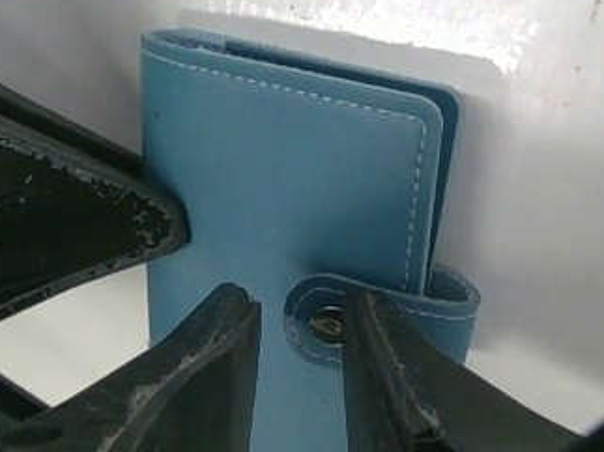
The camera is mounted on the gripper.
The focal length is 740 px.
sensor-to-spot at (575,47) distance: 13.4 cm
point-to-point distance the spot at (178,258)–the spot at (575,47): 10.4 cm
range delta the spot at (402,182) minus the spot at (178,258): -4.2 cm
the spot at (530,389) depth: 16.7 cm
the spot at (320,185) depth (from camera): 15.5 cm
